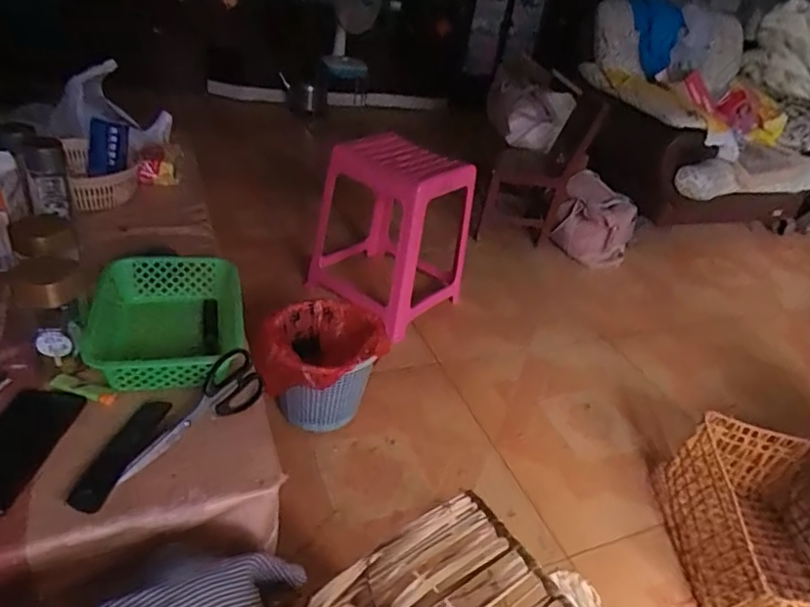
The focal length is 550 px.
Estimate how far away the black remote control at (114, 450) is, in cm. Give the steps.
Edges: (163, 401), (75, 509)
Physical size across the line of sight ≈ 15.1 cm
Size in pixels = √((163 - 75)² + (509 - 401)²) = 139 px
Depth = focal length · physical size / size in pixels = 550 · 15.1 / 139 = 59.7 cm
